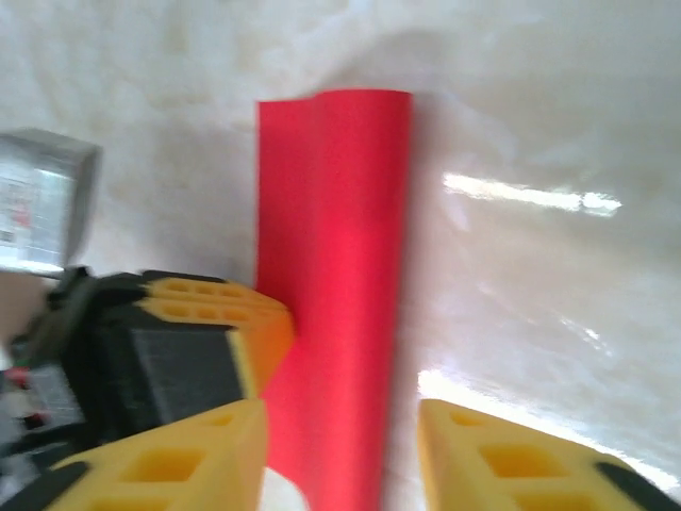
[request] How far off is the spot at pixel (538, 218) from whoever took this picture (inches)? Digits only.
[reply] 5.0
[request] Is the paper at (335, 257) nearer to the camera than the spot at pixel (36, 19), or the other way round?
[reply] paper at (335, 257)
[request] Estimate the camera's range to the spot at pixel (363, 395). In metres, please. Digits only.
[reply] 0.155
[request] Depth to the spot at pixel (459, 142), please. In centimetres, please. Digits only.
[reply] 13.7
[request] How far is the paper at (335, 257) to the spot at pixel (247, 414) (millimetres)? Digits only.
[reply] 71
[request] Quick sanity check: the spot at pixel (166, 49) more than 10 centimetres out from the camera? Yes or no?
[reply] Yes
